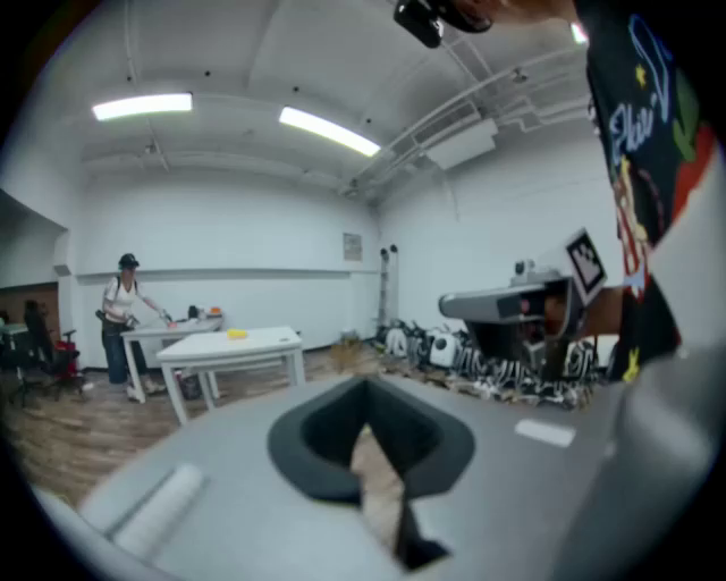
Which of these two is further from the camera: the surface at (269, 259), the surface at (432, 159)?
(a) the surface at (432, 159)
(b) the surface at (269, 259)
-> b
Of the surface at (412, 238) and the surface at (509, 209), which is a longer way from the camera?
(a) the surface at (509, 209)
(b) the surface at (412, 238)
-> b
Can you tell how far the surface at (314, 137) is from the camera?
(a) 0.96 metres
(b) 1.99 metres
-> b
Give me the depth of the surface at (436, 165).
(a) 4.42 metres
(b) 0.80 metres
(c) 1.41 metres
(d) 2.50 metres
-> d
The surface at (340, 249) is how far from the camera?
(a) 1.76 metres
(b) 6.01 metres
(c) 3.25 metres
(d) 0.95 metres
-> c
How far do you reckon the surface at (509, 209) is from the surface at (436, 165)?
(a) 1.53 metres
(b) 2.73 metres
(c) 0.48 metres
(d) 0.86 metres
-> a
